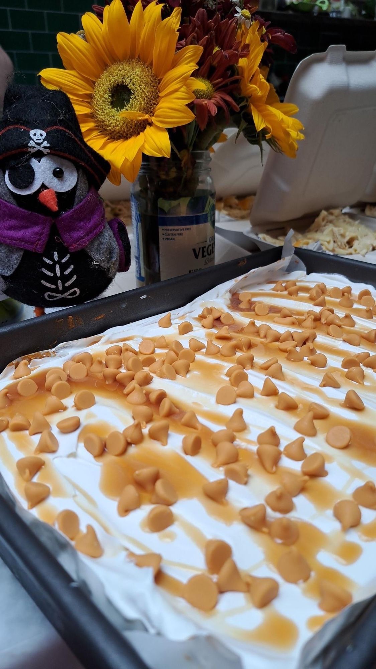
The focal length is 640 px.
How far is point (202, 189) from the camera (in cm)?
68.1
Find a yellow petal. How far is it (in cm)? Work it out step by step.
Location: (164, 45)
Opposite edges: (159, 77), (176, 8)
Size in the image = √((176 - 159)² + (77 - 8)²) = 71 px
Actual size ≈ 6.3 cm
Distance from the camera = focal length · actual size / size in the image = 640 · 6.3 / 71 = 56.8 cm
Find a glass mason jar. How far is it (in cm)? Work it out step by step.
Location: (172, 216)
Opposite edges: (163, 279), (187, 154)
Size in the image = √((187 - 163)² + (279 - 154)²) = 127 px
Actual size ≈ 13.6 cm
Distance from the camera = focal length · actual size / size in the image = 640 · 13.6 / 127 = 68.5 cm
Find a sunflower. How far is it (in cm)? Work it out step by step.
Location: (266, 97)
Opposite edges: (241, 29), (290, 156)
Size in the image = √((290 - 241)² + (156 - 29)²) = 136 px
Actual size ≈ 13.3 cm
Distance from the camera = focal length · actual size / size in the image = 640 · 13.3 / 136 = 62.6 cm
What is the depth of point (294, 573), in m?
0.39
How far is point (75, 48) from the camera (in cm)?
56.5
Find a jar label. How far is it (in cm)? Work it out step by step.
Location: (185, 238)
Opposite edges: (178, 275), (192, 197)
Size in the image = √((192 - 178)² + (275 - 197)²) = 79 px
Actual size ≈ 8.5 cm
Distance from the camera = focal length · actual size / size in the image = 640 · 8.5 / 79 = 68.9 cm
